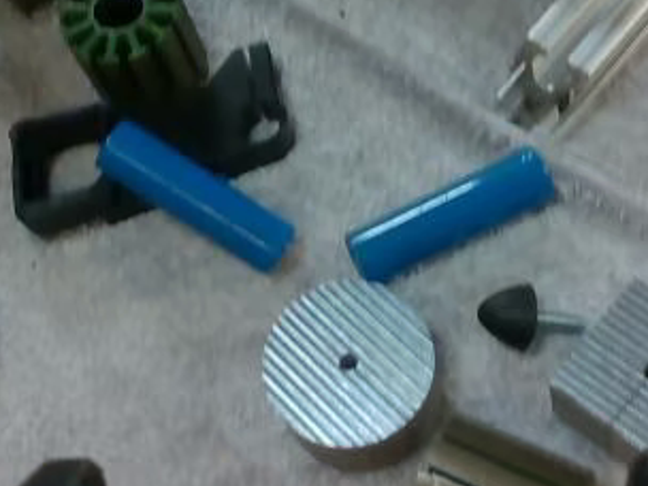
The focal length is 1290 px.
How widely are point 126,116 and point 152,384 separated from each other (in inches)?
3.54

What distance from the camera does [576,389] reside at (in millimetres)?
357

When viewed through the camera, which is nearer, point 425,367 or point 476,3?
point 425,367

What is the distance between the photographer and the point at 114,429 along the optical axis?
0.397 meters

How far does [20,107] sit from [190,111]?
68 millimetres

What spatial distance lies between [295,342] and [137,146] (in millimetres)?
86

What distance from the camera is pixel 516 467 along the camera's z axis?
0.346 metres

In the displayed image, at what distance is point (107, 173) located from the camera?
1.353ft

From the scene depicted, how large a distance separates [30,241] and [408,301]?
0.127m

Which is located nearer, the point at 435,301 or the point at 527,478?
the point at 527,478

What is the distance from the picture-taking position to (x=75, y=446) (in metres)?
0.397

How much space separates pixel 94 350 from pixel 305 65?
0.119 metres

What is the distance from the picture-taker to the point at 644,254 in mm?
403

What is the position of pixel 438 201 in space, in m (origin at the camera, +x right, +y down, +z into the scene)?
(0.035, -0.013, 0.395)

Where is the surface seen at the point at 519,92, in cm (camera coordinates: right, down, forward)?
(6.2, -4.8, 41.5)

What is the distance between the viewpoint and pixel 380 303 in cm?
37.0

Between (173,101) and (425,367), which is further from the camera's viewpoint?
(173,101)

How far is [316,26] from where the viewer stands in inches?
17.52

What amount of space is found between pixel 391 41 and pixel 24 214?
135 millimetres

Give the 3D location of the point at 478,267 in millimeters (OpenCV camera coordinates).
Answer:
(47, 7, 399)

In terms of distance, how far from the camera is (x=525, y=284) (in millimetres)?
389
